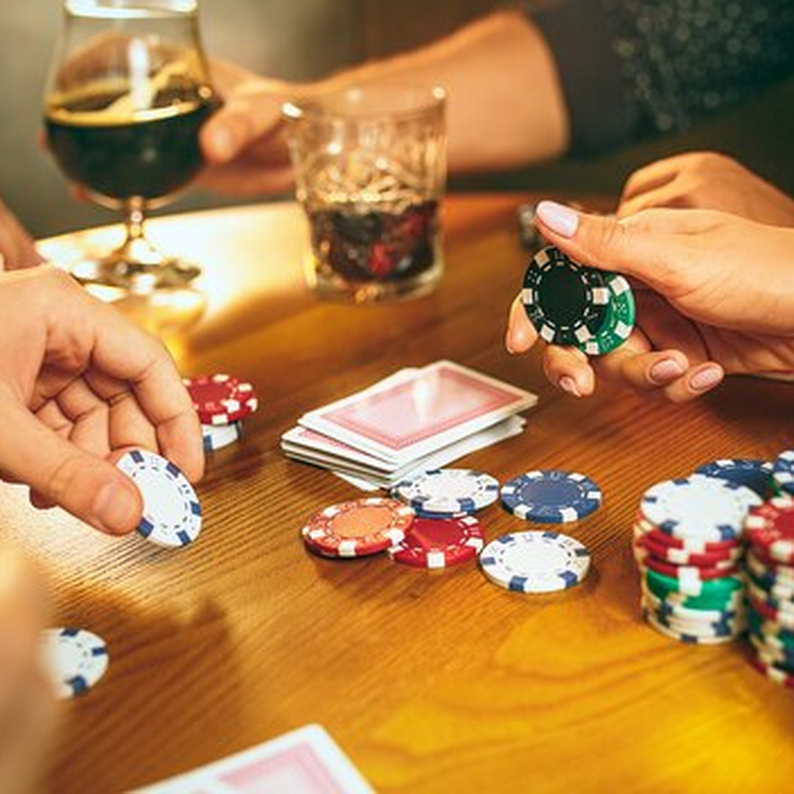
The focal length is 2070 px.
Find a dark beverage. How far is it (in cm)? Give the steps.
Position in the image: (129, 140)
Edges: (48, 138), (197, 140)
Apparent size = sqrt((197 - 48)**2 + (140 - 138)**2) = 149 px
Physical size ~ 7.0 cm
Depth = focal length * physical size / apparent size = 2070 * 7.0 / 149 = 97.2 cm
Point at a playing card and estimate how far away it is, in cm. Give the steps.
Position in the image: (418, 411)
Edges: (298, 422), (535, 395)
Apparent size = sqrt((535 - 298)**2 + (422 - 395)**2) = 239 px
Physical size ~ 9.3 cm
Depth = focal length * physical size / apparent size = 2070 * 9.3 / 239 = 80.5 cm
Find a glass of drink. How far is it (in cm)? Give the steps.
Position in the image: (371, 190)
Edges: (364, 89), (377, 301)
Apparent size = sqrt((377 - 364)**2 + (301 - 89)**2) = 212 px
Physical size ~ 9.7 cm
Depth = focal length * physical size / apparent size = 2070 * 9.7 / 212 = 94.7 cm
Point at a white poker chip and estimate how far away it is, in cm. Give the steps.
Position in the image: (535, 562)
Edges: (479, 562), (589, 562)
Apparent size = 589 - 479 = 110 px
Physical size ~ 3.7 cm
Depth = focal length * physical size / apparent size = 2070 * 3.7 / 110 = 69.6 cm
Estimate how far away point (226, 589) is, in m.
0.698
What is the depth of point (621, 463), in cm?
77.6
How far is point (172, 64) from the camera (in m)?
0.975
